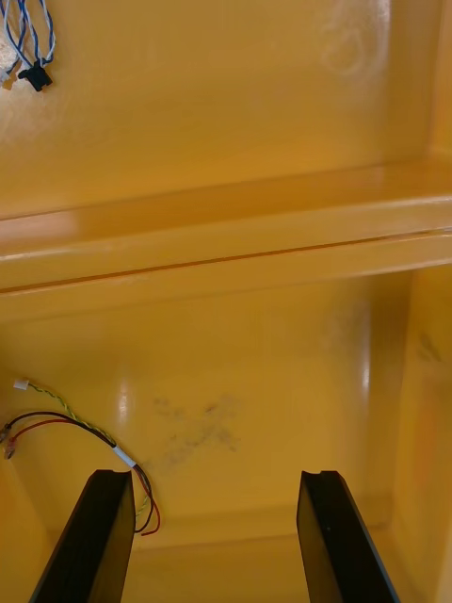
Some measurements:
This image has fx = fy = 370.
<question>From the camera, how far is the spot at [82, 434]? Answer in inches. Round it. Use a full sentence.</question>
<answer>From the viewpoint of this photo, the spot at [82, 434] is 11 inches away.</answer>
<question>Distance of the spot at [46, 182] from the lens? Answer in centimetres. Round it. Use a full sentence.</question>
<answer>The spot at [46, 182] lies at roughly 20 centimetres from the camera.</answer>
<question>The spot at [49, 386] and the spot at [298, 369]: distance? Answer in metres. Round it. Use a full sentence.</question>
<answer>The spot at [49, 386] and the spot at [298, 369] are 0.17 metres apart.</answer>
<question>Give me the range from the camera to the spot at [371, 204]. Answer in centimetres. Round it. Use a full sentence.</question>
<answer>The estimated depth of the spot at [371, 204] from the camera is 15 centimetres.</answer>
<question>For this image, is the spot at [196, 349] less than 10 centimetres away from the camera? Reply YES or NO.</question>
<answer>NO</answer>
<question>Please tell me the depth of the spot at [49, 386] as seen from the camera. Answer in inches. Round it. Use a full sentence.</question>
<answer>Measured from the camera, the spot at [49, 386] is 10 inches away.</answer>
